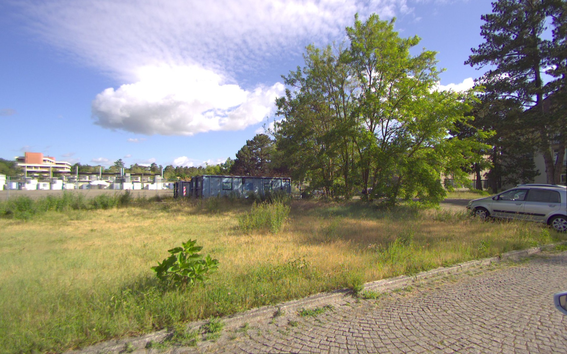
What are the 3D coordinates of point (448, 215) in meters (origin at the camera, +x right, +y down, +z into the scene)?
(6.48, 1.41, 11.60)

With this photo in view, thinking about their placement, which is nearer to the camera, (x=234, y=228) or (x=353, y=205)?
(x=234, y=228)

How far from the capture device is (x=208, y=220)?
11.0 metres

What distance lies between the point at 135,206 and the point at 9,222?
477 centimetres

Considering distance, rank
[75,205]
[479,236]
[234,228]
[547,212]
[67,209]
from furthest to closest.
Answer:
1. [75,205]
2. [67,209]
3. [547,212]
4. [234,228]
5. [479,236]

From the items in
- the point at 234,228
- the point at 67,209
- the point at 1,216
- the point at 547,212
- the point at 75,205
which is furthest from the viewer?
the point at 75,205

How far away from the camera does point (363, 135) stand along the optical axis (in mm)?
12315

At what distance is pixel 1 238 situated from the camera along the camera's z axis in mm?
7348

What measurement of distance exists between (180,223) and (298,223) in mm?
4093

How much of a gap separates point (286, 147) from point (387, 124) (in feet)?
19.3

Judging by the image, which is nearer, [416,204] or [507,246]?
[507,246]

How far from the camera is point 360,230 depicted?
885 centimetres

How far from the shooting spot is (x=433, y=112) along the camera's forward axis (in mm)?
11929

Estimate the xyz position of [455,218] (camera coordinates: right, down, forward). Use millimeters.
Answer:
(6429, 1429, 10996)

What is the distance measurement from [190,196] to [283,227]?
8.98 m

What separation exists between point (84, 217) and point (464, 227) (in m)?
13.8

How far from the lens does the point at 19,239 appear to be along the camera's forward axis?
717 cm

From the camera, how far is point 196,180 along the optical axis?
18.7 meters

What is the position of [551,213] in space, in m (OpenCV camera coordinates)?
(9.29, 1.16, 10.17)

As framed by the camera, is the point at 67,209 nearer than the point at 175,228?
No

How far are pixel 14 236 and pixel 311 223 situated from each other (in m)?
8.01

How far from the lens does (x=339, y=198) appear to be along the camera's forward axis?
16288 millimetres

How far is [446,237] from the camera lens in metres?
7.87
